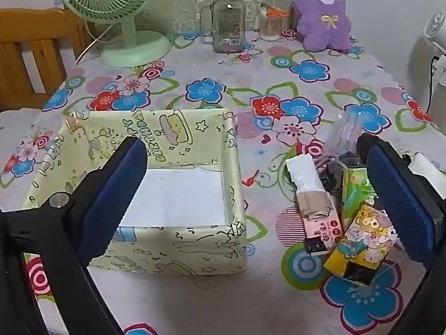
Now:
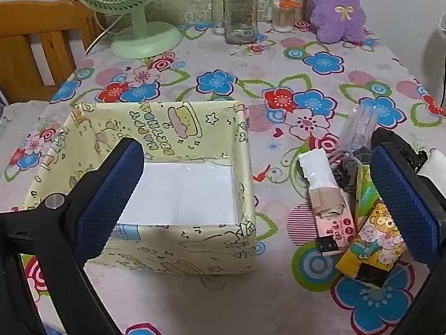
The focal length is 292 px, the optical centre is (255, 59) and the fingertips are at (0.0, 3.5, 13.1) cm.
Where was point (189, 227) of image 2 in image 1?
[183, 228]
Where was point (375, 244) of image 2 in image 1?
[361, 244]
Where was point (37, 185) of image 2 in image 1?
[35, 190]
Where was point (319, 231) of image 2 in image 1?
[307, 232]
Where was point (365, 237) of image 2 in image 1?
[351, 238]
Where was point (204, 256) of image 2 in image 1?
[197, 256]
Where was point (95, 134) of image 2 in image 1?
[88, 142]
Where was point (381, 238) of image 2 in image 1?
[367, 238]
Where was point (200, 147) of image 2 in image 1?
[190, 153]
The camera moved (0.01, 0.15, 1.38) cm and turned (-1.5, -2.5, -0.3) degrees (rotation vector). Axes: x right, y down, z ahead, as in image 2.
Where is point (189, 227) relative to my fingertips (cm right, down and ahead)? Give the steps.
In image 1: (183, 228)
Lens distortion: too large to triangulate
Depth by eye ≈ 17.3 cm
Right of the camera ≈ -4.5 cm
Down from the camera ≈ 11.6 cm
From the fingertips = (right, down, depth) - fingertips = (-4.5, 11.6, 17.3) - (0.0, 3.5, 13.1) = (-4.5, 8.1, 4.2) cm
Is that point where the fingertips would close? no
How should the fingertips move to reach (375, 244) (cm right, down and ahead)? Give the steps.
In image 1: (361, 244)
Lens distortion: too large to triangulate
Depth by eye ≈ 20.8 cm
Right of the camera ≈ 10.9 cm
Down from the camera ≈ 16.7 cm
From the fingertips = (right, down, depth) - fingertips = (10.9, 16.7, 20.8) - (0.0, 3.5, 13.1) = (10.9, 13.2, 7.7) cm
Is that point where the fingertips would close? no
